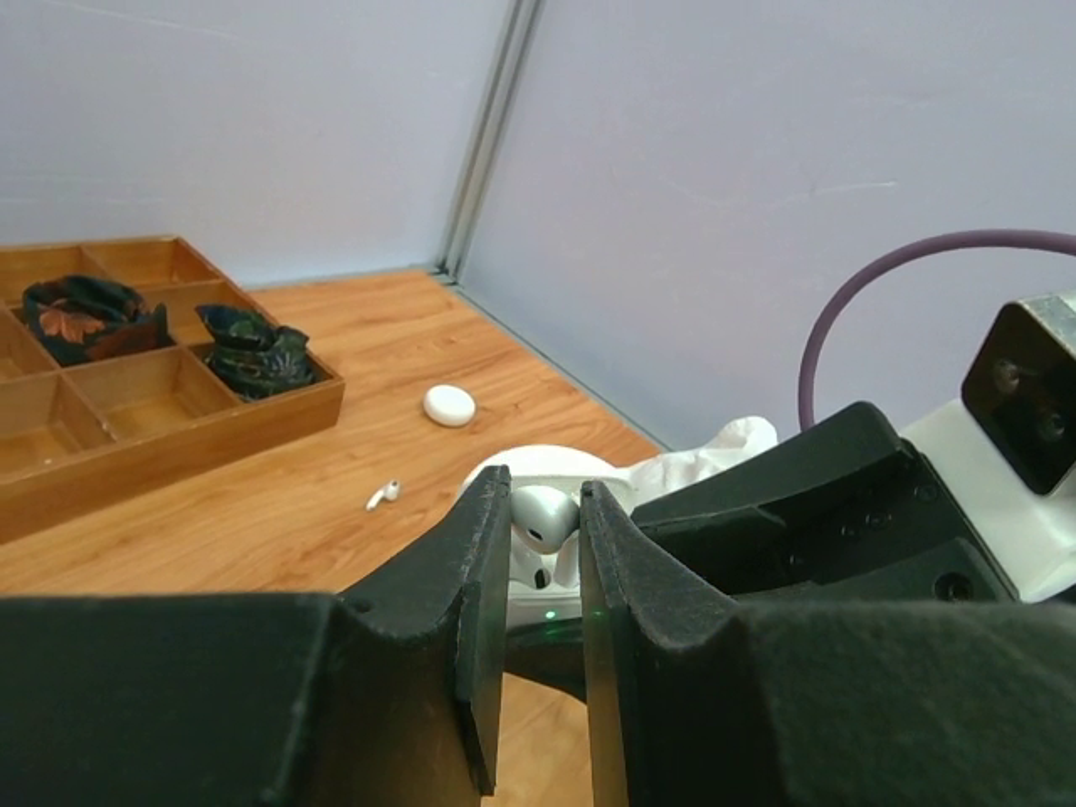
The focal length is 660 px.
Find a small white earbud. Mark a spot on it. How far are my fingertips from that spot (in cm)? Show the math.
Where the fingertips would meet: pixel (545, 491), depth ≈ 14.9 cm
Small white earbud: pixel (543, 511), depth ≈ 14.1 cm
Forward = object depth - fingertip depth = 14.1 - 14.9 = -0.8 cm
Right of the fingertips ≈ 0.0 cm
Down from the fingertips ≈ 0.3 cm
Distance = √(forward² + right² + down²) = √((-0.8)² + 0.0² + 0.3²) = 0.9 cm
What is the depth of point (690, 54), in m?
0.689
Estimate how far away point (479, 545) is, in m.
0.100
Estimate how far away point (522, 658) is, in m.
0.160
